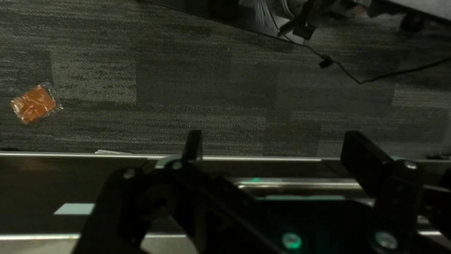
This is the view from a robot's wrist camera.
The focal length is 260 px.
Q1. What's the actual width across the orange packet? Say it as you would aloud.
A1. one hundred one millimetres

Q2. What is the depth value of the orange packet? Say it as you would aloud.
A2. eight hundred seventy-nine millimetres

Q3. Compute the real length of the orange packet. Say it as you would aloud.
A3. one hundred fifty-three millimetres

